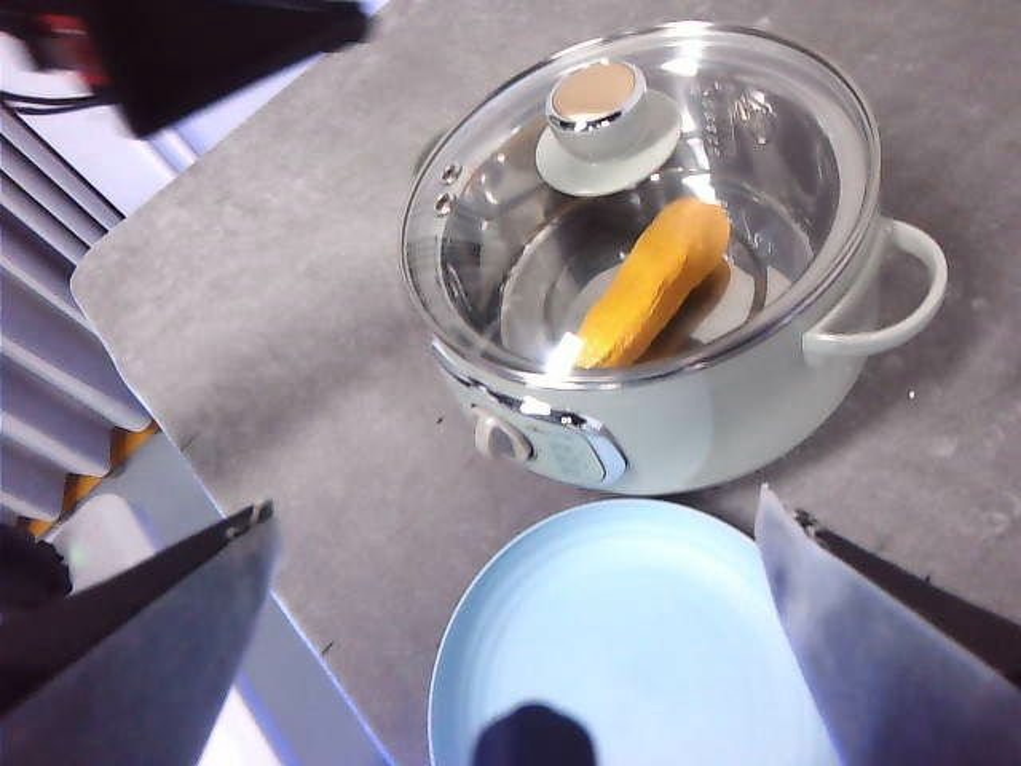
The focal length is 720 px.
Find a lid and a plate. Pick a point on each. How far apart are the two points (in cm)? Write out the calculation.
Lid: at (536, 195), depth ≈ 45.4 cm
Plate: at (622, 615), depth ≈ 8.9 cm
Difference across the image ≈ 14.6 cm
Depth difference = 45.4 − 8.9 = 36.5 cm
Distance = √(difference across the image² + depth difference²) = √(14.6² + 36.5²) = 39.3 cm
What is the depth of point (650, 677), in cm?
6.8
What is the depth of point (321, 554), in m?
0.468
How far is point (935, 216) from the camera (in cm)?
44.8
